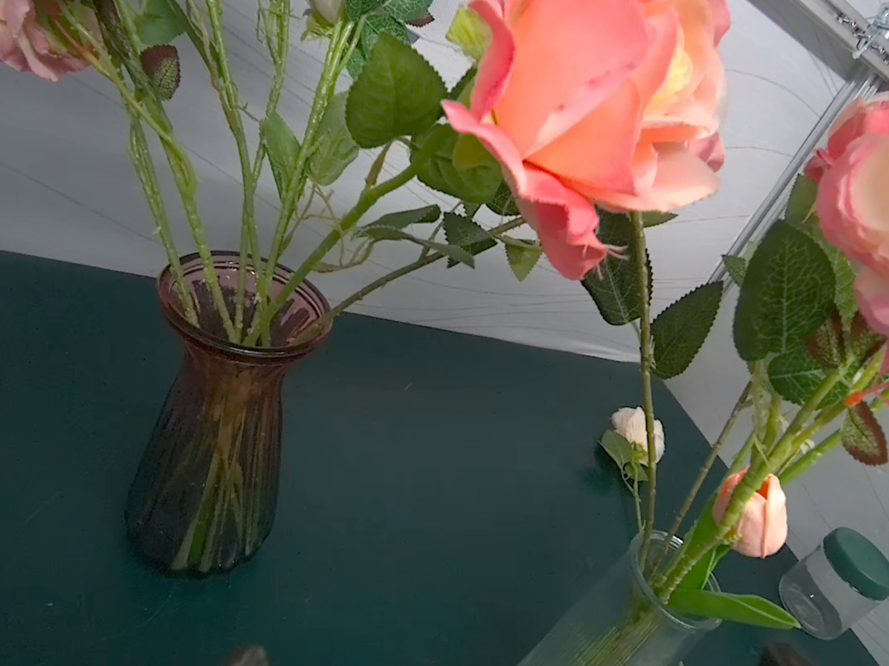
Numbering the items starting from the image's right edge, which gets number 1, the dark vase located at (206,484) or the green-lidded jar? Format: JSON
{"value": "the green-lidded jar"}
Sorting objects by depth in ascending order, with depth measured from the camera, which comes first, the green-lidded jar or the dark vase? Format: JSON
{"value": "the dark vase"}
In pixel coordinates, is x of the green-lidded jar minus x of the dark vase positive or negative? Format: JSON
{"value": "positive"}
